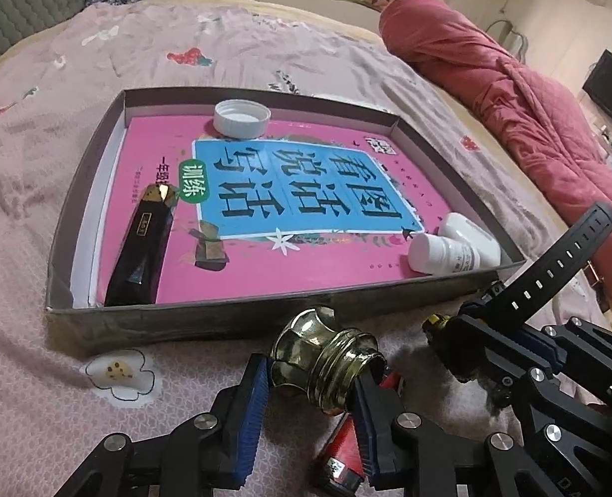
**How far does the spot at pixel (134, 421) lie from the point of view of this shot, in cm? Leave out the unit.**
9.9

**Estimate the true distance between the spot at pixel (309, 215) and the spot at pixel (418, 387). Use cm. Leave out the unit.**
12.8

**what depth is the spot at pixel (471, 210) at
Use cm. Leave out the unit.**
25.7

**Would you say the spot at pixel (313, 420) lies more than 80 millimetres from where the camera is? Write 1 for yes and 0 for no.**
1

